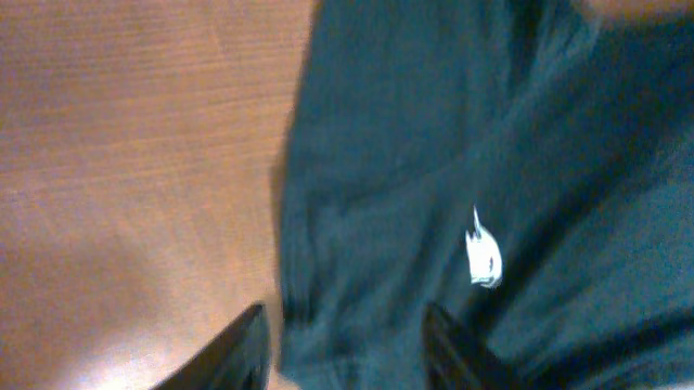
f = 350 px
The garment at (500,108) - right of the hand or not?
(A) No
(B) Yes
B
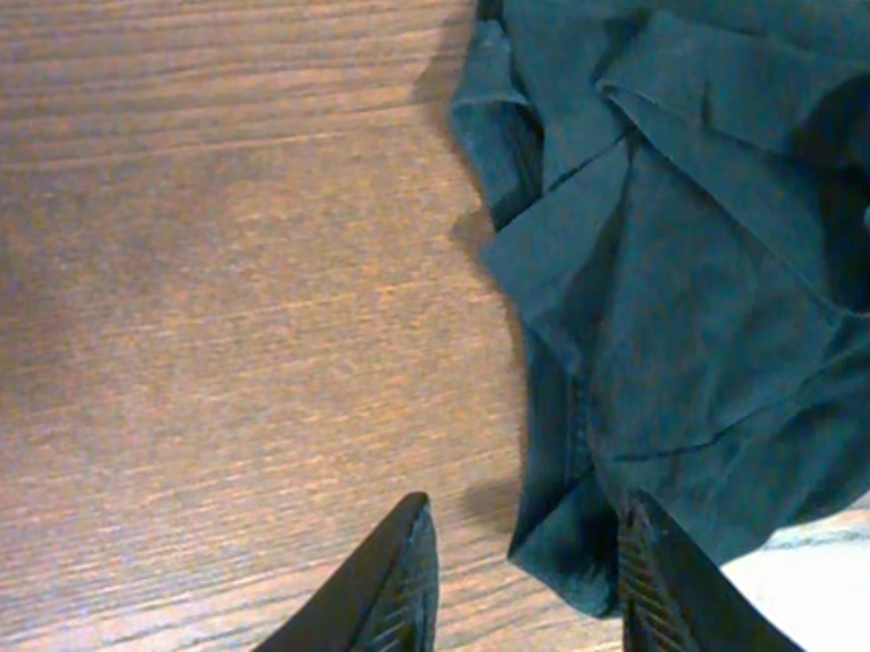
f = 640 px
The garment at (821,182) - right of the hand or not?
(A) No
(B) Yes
B
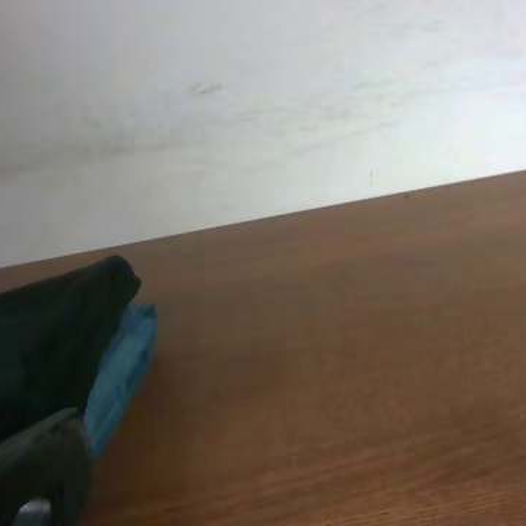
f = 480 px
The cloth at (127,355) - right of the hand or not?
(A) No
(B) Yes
A
